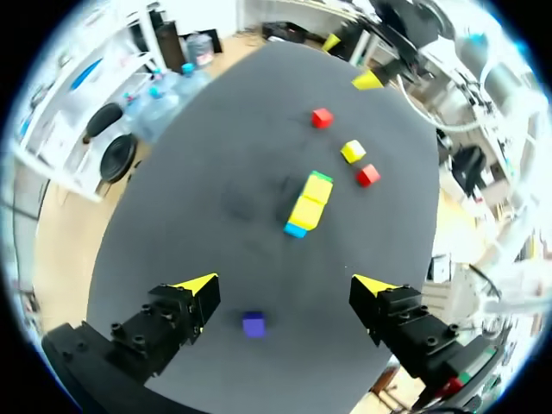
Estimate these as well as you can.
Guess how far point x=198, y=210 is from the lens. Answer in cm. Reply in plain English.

The camera sees point x=198, y=210 at a depth of 28.7 cm.

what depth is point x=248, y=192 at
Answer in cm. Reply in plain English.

Point x=248, y=192 appears at a camera distance of 30.5 cm.

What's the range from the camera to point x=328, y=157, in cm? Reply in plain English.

Along the camera's viewing axis, point x=328, y=157 is 34.1 cm out.

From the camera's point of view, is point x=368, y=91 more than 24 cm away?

yes

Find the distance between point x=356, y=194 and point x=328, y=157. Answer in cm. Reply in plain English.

Measured in 3D, the distance from point x=356, y=194 to point x=328, y=157 is 9.2 cm.

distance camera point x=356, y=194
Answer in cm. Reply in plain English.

Looking through the camera, point x=356, y=194 is about 32.9 cm away.

